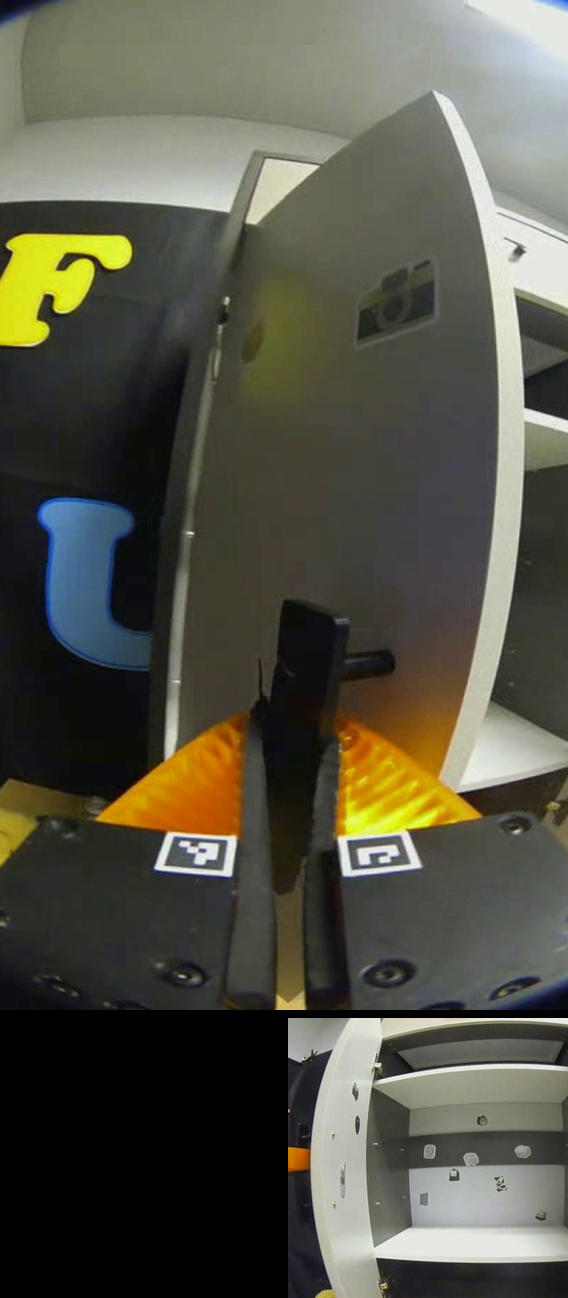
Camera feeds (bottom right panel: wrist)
Operator: How far is the white shoe cabinet at pixel (480, 1082) from the point at (476, 1048)?
(A) 9.8 centimeters
(B) 19.4 centimeters
Robot: (B)
Operator: If I'm looking through this camera, how far away is the white shoe cabinet at pixel (480, 1082)?
(A) 30.4 centimeters
(B) 56.2 centimeters
Robot: (B)
Operator: Which of the point at (476, 1048) or the point at (377, 1210) is the shorter distance from the camera?
(A) the point at (377, 1210)
(B) the point at (476, 1048)
Robot: (A)
Operator: what is distance of the point at (463, 1080) to the camera
(A) 84.8 centimeters
(B) 55.8 centimeters
(C) 128.8 centimeters
(D) 195.7 centimeters
Robot: (B)
Operator: Estimate how far from the lens the point at (474, 1145) is.
(A) 109.4 centimeters
(B) 72.7 centimeters
Robot: (B)
Operator: What's the depth to the point at (443, 1288)?
(A) 62.3 centimeters
(B) 43.1 centimeters
(C) 90.1 centimeters
(D) 130.1 centimeters
Robot: (A)
Operator: What's the camera's distance to the point at (405, 1219)?
(A) 71.5 centimeters
(B) 110.6 centimeters
(C) 46.2 centimeters
Robot: (A)
